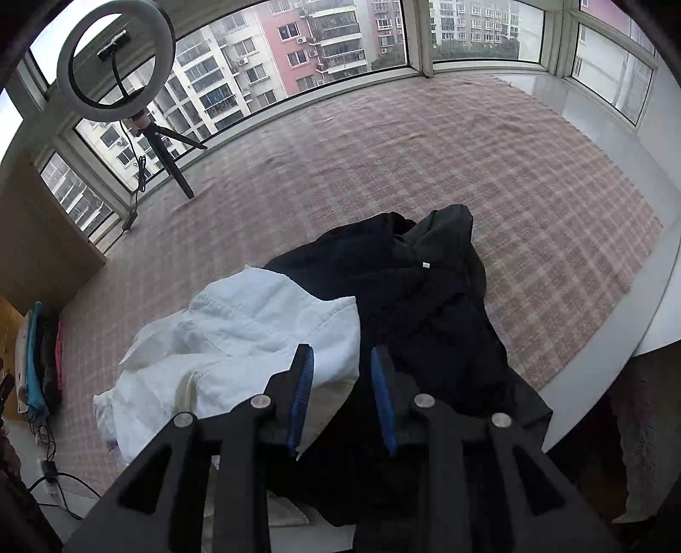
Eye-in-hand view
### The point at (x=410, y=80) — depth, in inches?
The camera is 19.7 inches from the point at (x=410, y=80).

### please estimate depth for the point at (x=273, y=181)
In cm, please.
It's 42.0 centimeters away.

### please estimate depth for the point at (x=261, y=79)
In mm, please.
Looks like 442 millimeters.

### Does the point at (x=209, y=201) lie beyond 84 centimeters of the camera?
no

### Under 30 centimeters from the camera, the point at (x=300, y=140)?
no

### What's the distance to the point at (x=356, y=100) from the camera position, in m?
The depth is 0.490 meters.

